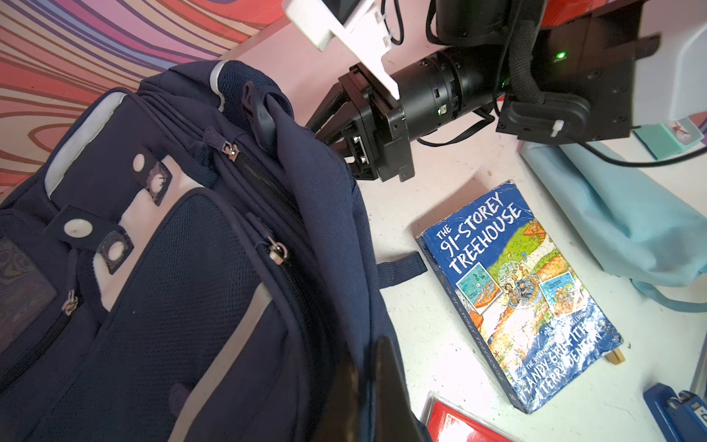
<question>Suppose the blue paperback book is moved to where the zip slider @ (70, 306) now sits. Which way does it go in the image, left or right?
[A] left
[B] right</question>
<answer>[A]</answer>
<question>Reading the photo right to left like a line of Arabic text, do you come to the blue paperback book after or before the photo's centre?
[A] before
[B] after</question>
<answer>[A]</answer>
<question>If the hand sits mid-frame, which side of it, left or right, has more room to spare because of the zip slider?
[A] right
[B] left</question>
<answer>[A]</answer>
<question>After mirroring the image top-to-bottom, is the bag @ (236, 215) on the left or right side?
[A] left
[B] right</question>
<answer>[A]</answer>
